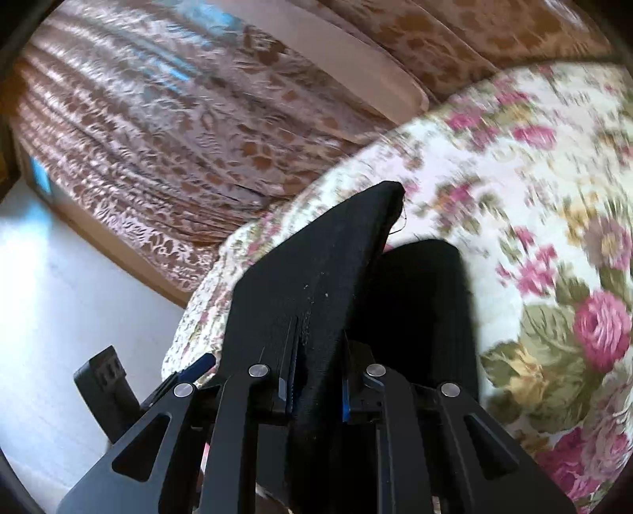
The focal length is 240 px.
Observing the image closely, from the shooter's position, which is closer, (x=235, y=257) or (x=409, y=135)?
(x=409, y=135)

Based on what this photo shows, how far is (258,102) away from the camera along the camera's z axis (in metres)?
0.445

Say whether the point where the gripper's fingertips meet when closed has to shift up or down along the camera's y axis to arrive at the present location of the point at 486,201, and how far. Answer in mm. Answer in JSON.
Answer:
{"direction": "up", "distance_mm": 100}

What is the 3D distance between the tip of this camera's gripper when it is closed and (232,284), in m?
0.576

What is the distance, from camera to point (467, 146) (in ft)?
0.833

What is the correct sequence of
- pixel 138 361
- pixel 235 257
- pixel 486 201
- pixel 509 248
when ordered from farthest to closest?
pixel 138 361 → pixel 235 257 → pixel 486 201 → pixel 509 248

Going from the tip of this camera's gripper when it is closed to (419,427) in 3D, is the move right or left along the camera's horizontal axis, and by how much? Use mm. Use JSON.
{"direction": "right", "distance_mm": 27}

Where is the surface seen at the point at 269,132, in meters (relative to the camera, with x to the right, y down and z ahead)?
(-0.110, -0.305, 0.499)

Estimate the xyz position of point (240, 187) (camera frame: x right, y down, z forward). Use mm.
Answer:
(-217, -216, 642)

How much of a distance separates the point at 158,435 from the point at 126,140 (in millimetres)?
792

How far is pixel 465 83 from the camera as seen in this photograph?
322mm

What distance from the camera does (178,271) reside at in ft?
3.033

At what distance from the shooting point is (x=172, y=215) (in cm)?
74.1

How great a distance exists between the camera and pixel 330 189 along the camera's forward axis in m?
0.490

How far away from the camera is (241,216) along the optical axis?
0.749 metres

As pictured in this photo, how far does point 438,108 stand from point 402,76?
0.294ft

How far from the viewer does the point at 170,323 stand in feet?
5.451

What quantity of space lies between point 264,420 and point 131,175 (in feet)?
2.804

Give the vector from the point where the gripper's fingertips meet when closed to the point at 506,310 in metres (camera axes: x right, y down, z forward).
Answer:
(0.135, -0.003, 0.006)

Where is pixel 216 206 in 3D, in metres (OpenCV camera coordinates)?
(-0.317, -0.180, 0.708)

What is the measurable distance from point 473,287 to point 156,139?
0.748 meters

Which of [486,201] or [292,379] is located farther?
[486,201]

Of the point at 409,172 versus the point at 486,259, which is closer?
the point at 486,259

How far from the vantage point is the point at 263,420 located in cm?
6.6

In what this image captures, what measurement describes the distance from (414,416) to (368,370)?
2.6 centimetres

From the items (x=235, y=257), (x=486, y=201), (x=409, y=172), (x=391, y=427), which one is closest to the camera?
(x=391, y=427)

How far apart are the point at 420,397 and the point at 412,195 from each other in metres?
0.273
